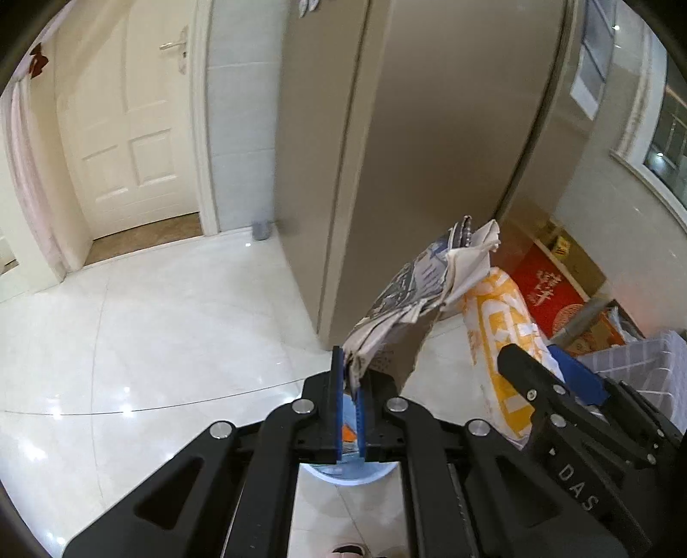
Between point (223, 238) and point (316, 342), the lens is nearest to point (316, 342).
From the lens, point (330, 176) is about 19.5 inches away.
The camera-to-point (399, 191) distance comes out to 17.4 inches.
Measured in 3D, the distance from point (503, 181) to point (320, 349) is 28.9 inches.
